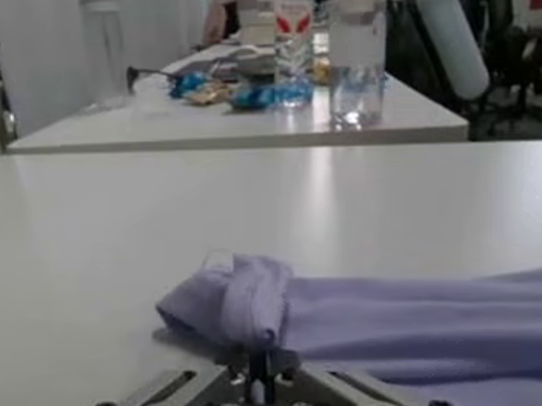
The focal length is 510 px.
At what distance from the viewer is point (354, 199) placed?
40.9 cm

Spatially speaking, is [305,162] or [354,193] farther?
[305,162]

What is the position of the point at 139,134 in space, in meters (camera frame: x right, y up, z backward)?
(-0.177, 0.091, -0.676)

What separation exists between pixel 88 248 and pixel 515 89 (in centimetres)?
419.5

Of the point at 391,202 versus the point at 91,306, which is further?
the point at 391,202

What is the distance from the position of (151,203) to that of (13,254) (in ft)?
0.395

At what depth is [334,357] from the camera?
0.818ft

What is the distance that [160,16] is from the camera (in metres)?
4.079

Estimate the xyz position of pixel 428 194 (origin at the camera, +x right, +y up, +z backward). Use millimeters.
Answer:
(123, 6, -412)

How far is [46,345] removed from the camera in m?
0.240

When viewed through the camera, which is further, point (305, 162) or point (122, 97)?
point (122, 97)

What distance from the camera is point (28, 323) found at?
10.15 inches

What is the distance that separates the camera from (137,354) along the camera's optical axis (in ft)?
0.761

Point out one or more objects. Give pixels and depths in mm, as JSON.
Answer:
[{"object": "shirt", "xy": [473, 314], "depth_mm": 244}]

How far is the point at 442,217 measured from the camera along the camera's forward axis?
1.208 feet

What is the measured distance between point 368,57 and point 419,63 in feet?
7.042

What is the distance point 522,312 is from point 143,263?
0.704 ft

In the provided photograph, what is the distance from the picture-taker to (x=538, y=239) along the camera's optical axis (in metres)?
0.332
